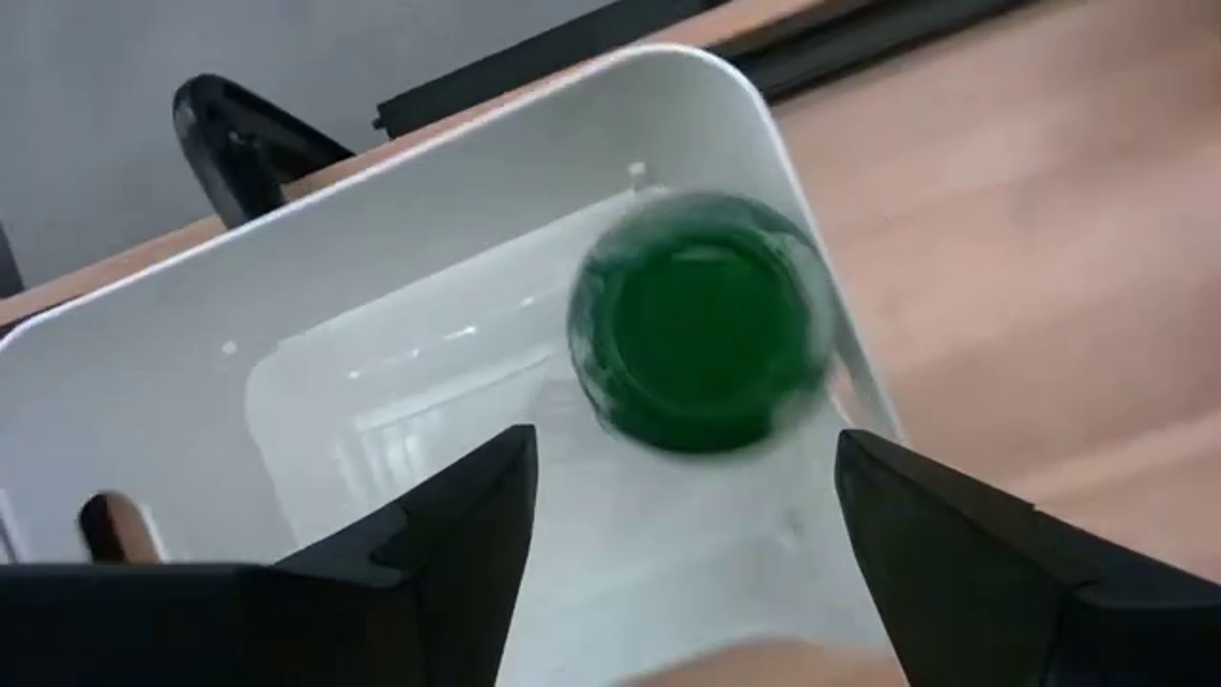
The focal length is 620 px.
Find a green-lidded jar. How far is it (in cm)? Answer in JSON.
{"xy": [697, 348], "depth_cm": 9.9}
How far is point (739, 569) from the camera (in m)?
0.213
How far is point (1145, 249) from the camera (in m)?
0.202
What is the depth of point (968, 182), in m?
0.207
